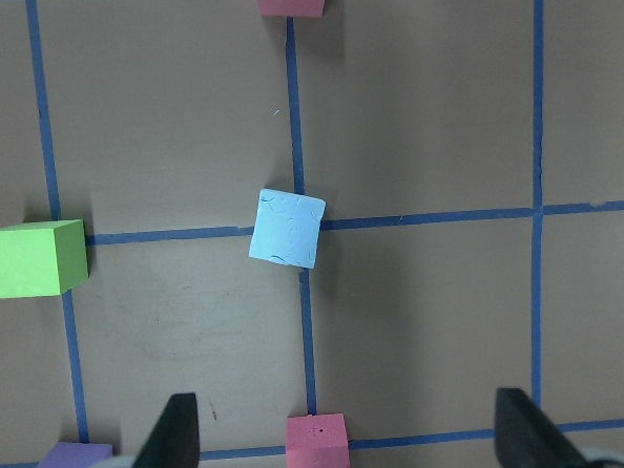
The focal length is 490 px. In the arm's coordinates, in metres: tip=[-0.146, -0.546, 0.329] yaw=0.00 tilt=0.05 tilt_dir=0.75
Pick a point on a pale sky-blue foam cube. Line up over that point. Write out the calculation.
Pale sky-blue foam cube: pixel (285, 237)
Where the gripper would land: (310, 267)
Offset right in the image ~ -0.022 m
Offset up in the image ~ 0.027 m
Image right, in the arm's axes = (cos(yaw), sin(yaw)) = (cos(0.00), sin(0.00)) = (1.000, 0.000)
Image up, in the arm's axes = (-sin(yaw), cos(yaw)) = (0.000, 1.000)
Move = offset right * image right + offset up * image up = -0.022 * (1.000, 0.000) + 0.027 * (0.000, 1.000) = (-0.022, 0.027) m
Goal = tip + move = (-0.146, -0.546) + (-0.022, 0.027) = (-0.168, -0.519) m
Length of the move = sqrt((-0.022)**2 + 0.027**2) = 0.035 m
Lined up already (within 0.02 m)? 0.035 >= 0.02, so no
